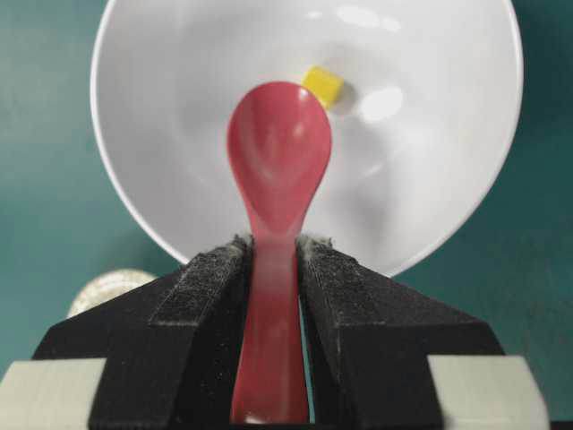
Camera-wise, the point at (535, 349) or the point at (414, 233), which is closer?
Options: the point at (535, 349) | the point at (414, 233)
the point at (414, 233)
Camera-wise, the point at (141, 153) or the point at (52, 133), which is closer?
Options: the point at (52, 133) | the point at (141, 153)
the point at (141, 153)
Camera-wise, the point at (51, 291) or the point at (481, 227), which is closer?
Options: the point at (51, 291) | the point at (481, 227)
the point at (481, 227)
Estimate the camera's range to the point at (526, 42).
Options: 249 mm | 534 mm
249 mm
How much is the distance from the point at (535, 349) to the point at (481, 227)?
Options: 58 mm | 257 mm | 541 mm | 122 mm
58 mm
